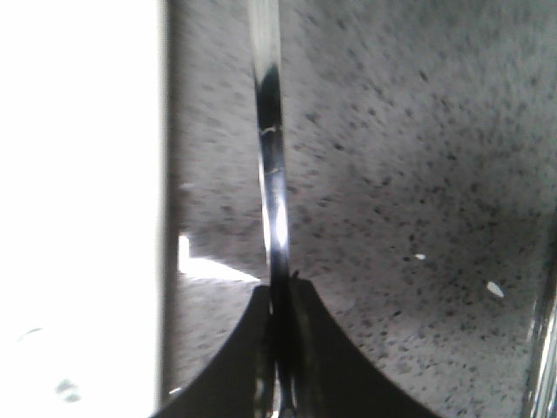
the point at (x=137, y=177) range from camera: 6.4 inches.
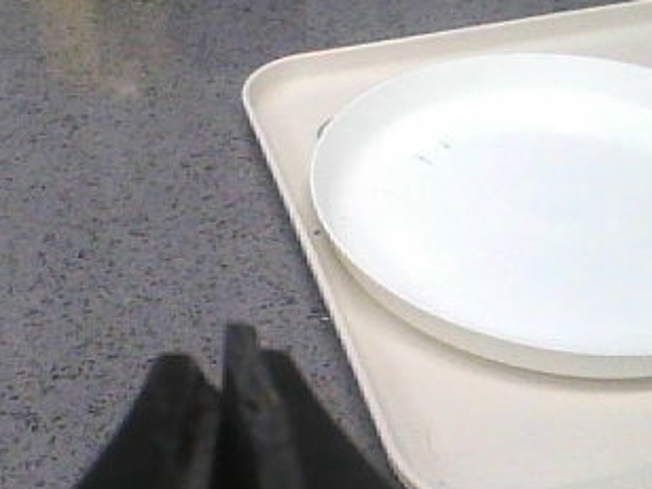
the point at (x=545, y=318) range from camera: 14.1 inches.
